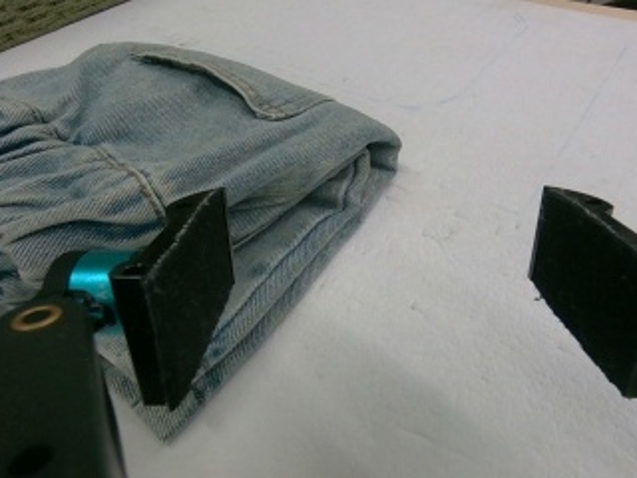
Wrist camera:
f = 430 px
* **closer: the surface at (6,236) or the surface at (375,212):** The surface at (6,236).
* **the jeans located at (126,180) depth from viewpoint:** 14.5 cm.
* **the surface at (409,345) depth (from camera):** 15.6 cm.
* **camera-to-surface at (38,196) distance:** 14.3 cm.
